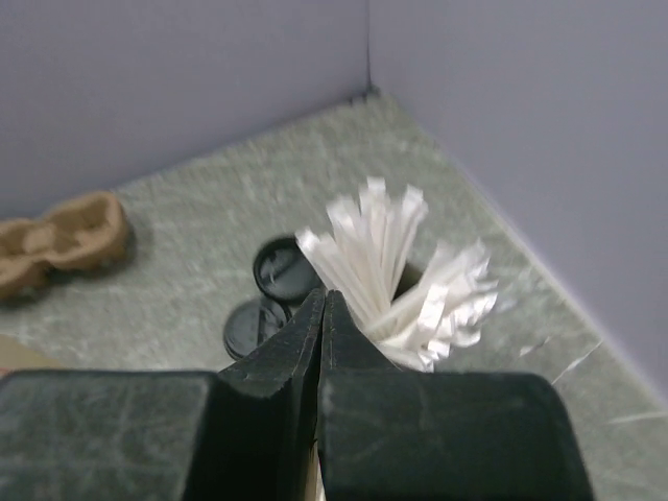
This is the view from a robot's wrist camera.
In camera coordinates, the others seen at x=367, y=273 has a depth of 35.6 centimetres.
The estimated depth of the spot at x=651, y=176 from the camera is 36.5 centimetres.
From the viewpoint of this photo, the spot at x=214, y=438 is 3.4 centimetres away.
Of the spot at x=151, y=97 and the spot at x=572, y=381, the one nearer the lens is the spot at x=572, y=381.
